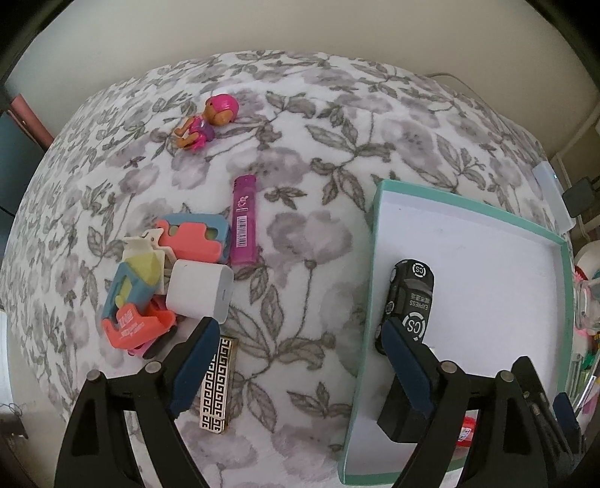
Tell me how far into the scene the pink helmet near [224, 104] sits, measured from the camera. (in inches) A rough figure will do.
8 inches.
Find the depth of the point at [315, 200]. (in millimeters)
196 millimeters.
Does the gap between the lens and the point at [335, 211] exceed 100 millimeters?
Yep.
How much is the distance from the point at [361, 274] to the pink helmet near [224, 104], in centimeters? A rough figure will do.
22 centimeters.
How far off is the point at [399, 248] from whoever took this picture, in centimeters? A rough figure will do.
18 centimeters.
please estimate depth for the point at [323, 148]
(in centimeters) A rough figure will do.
21 centimeters.
